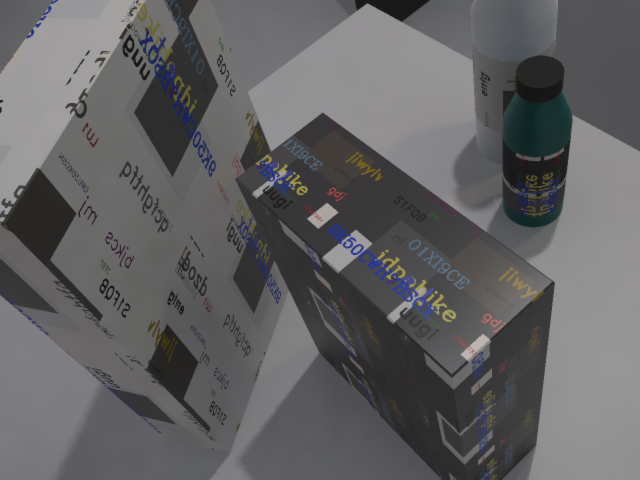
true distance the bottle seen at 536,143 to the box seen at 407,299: 0.225 meters
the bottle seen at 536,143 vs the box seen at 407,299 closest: the box
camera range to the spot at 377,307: 0.304 meters
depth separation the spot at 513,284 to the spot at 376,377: 0.114 meters
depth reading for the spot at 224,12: 2.281 meters
